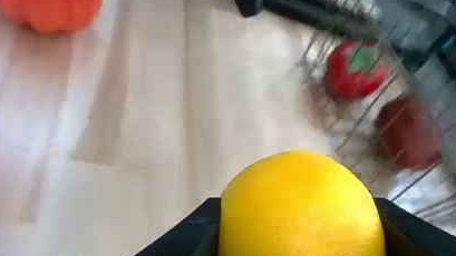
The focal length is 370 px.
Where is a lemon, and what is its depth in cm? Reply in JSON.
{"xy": [300, 253], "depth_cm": 7.9}
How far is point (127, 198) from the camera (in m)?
0.255
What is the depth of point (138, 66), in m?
0.330
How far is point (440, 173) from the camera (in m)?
0.476
